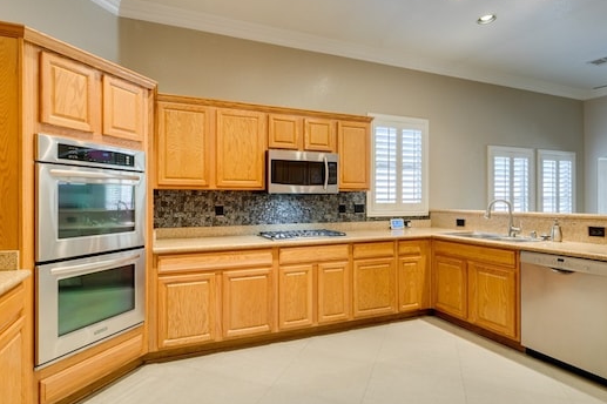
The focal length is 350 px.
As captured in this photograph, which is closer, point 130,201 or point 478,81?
point 130,201

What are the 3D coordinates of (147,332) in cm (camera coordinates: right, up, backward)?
(-119, -100, -263)

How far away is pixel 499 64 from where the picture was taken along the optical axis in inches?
191

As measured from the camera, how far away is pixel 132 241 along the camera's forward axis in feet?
8.03

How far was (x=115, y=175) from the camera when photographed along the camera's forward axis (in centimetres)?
231

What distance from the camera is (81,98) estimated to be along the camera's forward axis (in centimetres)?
213

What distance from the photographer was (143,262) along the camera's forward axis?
2562 mm

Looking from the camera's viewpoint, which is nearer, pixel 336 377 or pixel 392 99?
pixel 336 377

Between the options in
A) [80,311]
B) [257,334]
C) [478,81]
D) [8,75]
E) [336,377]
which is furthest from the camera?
[478,81]

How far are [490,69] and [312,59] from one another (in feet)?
9.19

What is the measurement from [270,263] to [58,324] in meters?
1.56

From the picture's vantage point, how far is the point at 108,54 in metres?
3.00

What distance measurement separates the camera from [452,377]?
8.44 feet

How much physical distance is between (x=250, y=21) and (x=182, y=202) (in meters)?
1.97

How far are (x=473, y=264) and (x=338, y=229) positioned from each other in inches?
55.4

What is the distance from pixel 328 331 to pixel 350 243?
0.87 meters

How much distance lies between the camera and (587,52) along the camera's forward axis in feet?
14.7

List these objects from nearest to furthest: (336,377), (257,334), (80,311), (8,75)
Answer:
(8,75) → (80,311) → (336,377) → (257,334)

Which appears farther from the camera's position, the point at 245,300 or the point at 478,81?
the point at 478,81

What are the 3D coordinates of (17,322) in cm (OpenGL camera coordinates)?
(-147, -61, -174)

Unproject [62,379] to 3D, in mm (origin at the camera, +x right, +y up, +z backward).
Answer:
(-1429, -1053, -2031)

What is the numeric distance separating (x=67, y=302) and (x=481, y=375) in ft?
9.37

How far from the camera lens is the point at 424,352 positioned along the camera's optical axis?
2980mm
